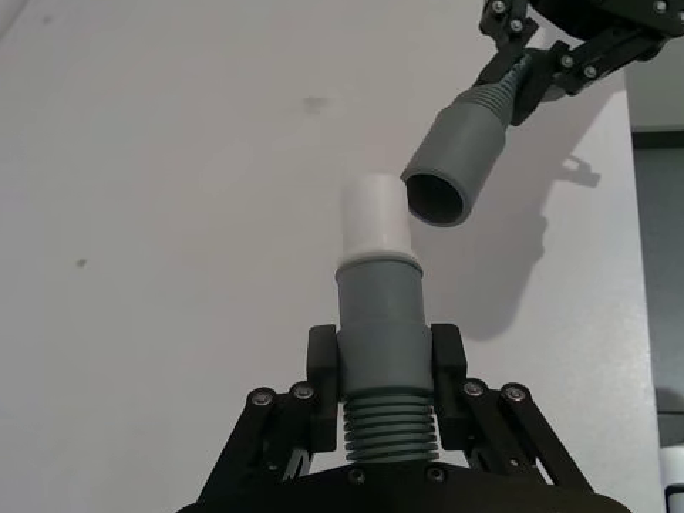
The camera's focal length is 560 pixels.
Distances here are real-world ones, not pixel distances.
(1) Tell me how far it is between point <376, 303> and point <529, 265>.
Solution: ~169mm
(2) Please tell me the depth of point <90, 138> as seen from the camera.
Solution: ~394mm
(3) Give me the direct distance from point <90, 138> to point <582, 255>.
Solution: ~328mm
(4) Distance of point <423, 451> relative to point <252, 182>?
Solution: ~244mm
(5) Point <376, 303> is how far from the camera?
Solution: ~156mm
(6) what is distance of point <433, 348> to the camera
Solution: ~156mm
